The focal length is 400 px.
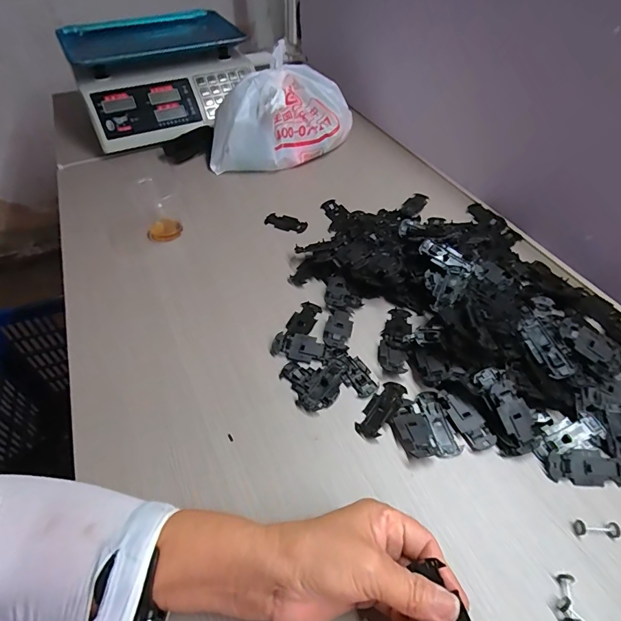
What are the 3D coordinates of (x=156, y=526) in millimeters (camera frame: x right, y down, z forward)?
(-104, 145, 269)

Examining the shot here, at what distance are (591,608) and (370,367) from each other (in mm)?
252

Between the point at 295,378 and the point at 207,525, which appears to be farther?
the point at 295,378

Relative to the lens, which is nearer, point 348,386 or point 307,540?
point 307,540

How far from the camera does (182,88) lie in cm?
76.4

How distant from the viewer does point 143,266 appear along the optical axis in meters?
0.600

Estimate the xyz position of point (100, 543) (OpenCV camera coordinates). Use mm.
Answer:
(-137, 152, 261)

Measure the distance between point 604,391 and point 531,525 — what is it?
15.3 centimetres

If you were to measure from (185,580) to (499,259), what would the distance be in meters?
0.494

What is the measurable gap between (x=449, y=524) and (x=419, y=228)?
35.0 centimetres

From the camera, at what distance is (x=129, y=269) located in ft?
1.929

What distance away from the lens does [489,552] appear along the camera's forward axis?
12.62 inches

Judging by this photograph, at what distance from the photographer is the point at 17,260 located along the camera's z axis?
5.409 feet

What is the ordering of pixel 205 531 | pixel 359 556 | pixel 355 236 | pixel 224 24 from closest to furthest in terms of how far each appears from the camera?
pixel 359 556
pixel 205 531
pixel 355 236
pixel 224 24

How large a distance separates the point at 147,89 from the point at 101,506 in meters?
0.757

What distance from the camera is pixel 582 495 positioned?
1.130ft

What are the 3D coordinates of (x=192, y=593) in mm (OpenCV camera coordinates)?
(-76, 181, 257)

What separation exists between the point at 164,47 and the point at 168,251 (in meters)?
0.464

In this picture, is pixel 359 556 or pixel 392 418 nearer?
pixel 359 556

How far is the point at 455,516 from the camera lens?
1.108 feet

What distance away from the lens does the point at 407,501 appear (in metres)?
0.346

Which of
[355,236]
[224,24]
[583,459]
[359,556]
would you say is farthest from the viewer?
[224,24]

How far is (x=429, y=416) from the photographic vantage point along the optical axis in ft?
1.280
